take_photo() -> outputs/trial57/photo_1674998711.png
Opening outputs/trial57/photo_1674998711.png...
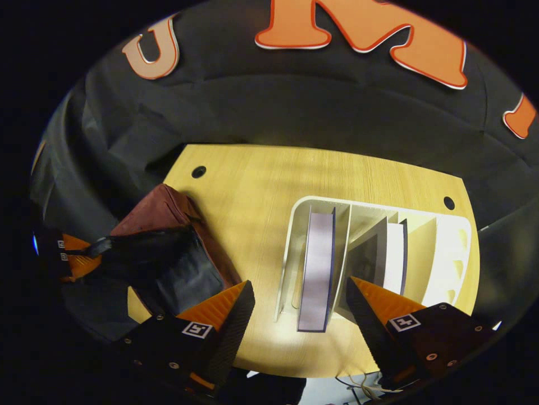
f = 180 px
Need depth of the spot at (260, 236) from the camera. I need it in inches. I'd say 16.6 inches.
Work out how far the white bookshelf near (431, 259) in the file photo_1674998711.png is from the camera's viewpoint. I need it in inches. The camera is 8.1 inches from the white bookshelf near (431, 259) in the file photo_1674998711.png.
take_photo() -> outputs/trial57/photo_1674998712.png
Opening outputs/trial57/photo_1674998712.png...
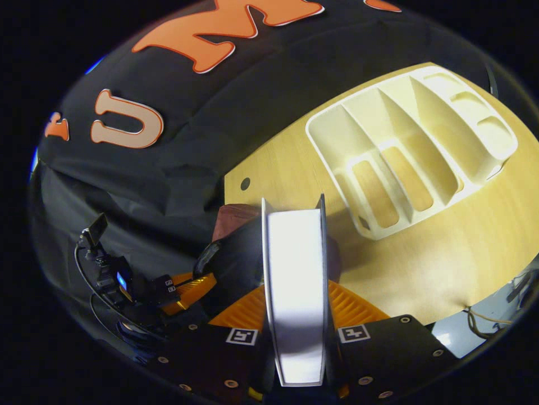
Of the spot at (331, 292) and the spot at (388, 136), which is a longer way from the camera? Farther: the spot at (388, 136)
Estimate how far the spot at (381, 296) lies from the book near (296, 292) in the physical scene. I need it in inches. I get 12.3 inches.
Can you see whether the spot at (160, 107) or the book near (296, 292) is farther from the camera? The spot at (160, 107) is the more distant one.
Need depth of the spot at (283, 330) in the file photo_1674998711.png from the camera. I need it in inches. Estimated at 12.0 inches.
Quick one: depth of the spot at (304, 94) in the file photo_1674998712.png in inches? Roughly 18.9 inches from the viewpoint.
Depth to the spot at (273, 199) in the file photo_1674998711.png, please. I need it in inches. That's 18.3 inches.
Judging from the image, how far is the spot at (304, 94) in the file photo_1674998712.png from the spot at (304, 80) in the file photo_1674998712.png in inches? Looks like 2.6 inches.
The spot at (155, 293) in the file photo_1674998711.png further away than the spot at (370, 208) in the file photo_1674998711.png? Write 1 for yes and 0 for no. 1
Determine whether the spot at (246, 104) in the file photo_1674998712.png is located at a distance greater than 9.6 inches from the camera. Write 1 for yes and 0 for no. 1
